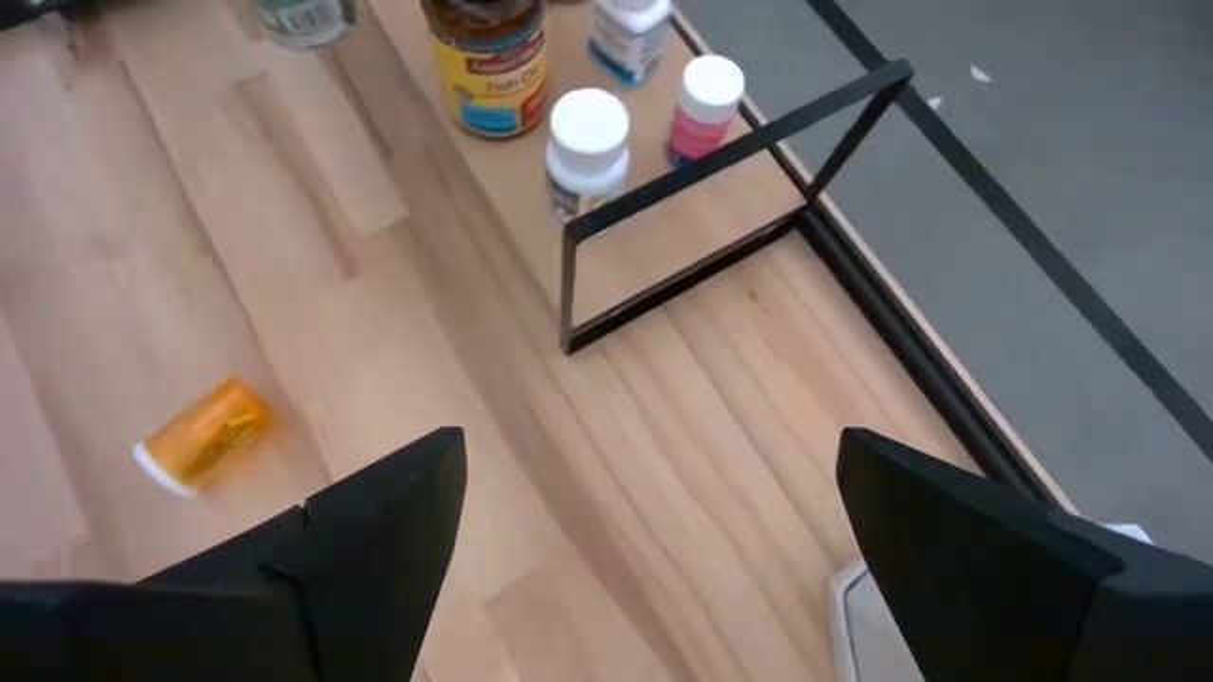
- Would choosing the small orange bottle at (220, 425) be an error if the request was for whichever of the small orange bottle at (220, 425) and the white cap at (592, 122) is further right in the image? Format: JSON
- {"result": "yes"}
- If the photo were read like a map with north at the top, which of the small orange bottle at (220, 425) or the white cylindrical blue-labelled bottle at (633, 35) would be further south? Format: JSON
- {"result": "the small orange bottle"}
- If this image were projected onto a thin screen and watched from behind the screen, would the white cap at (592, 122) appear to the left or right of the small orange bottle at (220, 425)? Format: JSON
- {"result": "left"}
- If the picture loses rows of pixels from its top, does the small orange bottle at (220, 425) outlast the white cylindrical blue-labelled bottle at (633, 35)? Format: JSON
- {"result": "yes"}
